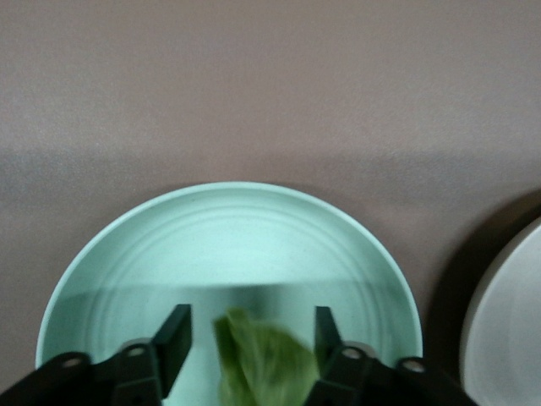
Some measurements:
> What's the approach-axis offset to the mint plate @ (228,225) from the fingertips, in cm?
1.3 cm.
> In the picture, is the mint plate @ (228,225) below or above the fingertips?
Above.
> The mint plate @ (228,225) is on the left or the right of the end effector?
Left.
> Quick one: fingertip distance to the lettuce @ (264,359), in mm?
15 mm.
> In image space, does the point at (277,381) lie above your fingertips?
No.
